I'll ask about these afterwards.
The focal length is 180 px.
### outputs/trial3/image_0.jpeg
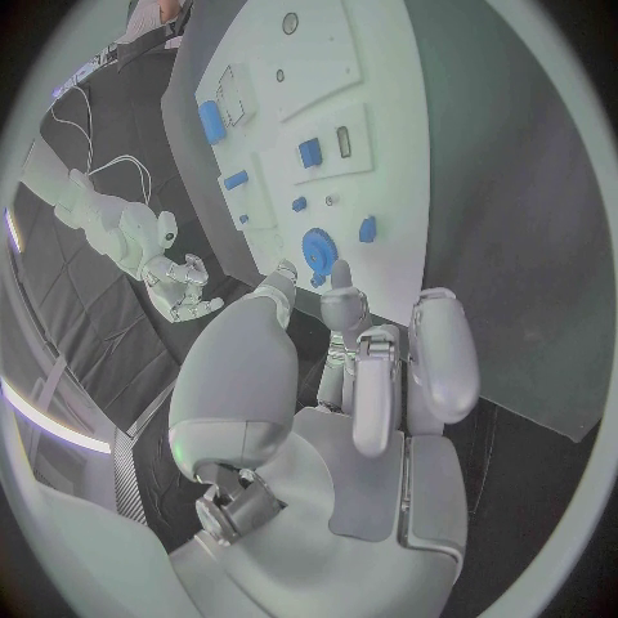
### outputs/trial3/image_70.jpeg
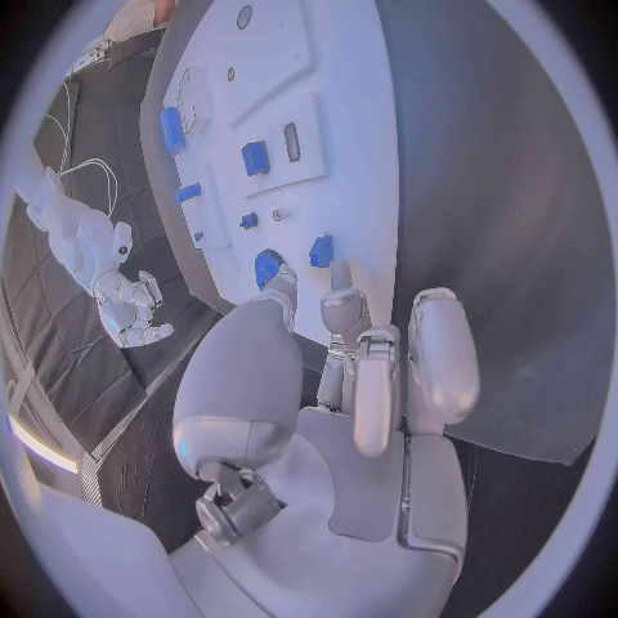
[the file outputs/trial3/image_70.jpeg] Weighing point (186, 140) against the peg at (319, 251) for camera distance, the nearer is the peg at (319, 251).
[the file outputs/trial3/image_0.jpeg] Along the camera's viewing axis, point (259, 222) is 293 mm out.
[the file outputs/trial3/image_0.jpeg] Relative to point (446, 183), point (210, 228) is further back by 437 mm.
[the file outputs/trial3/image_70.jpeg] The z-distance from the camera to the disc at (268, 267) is 197 mm.
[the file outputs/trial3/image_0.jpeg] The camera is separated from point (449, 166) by 96 mm.
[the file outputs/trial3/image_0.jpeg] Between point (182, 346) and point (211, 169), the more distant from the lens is point (182, 346).
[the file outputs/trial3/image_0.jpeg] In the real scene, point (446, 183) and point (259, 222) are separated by 284 mm, point to point.
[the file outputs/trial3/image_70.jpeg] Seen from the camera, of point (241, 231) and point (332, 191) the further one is point (241, 231).
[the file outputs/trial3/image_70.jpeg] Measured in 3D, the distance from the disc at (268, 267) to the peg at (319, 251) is 84 mm.
